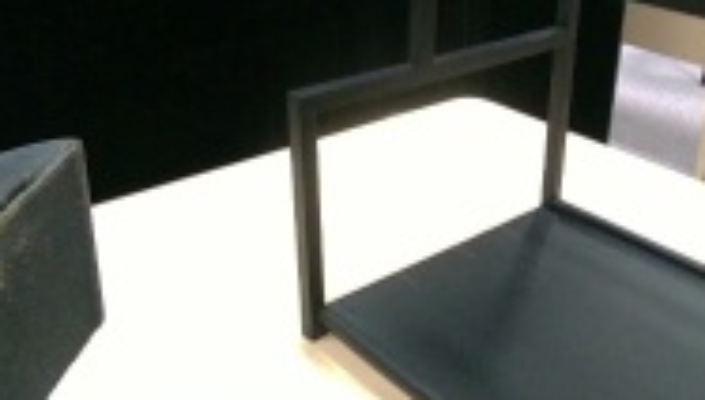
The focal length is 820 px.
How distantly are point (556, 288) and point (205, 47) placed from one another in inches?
44.80

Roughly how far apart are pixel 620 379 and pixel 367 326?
128mm

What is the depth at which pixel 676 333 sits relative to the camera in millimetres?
431

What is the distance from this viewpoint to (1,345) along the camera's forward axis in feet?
0.264

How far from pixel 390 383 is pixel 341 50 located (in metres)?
1.349

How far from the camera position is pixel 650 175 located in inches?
24.80

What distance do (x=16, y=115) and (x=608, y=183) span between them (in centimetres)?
100.8

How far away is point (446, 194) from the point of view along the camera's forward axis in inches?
23.35

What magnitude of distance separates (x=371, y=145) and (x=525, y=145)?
12.8 centimetres

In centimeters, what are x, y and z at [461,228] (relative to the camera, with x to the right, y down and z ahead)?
(7.4, 1.8, 54.9)

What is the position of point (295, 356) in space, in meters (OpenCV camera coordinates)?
(-0.028, 0.080, 0.440)

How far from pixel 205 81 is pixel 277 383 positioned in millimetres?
1163

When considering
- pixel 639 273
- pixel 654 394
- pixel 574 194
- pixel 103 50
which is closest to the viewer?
pixel 654 394

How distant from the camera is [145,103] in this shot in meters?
1.455

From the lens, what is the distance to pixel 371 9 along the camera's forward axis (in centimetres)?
172.1

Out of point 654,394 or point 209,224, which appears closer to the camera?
point 654,394

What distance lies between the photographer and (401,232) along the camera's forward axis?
1.792ft

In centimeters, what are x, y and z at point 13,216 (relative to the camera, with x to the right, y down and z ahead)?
(-3.2, 0.1, 8.1)

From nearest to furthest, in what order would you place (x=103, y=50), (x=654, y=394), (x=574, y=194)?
(x=654, y=394) → (x=574, y=194) → (x=103, y=50)

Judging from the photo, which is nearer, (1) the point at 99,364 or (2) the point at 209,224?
(1) the point at 99,364

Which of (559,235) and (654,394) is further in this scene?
(559,235)

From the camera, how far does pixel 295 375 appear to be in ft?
1.404

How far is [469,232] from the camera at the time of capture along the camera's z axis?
1.788ft
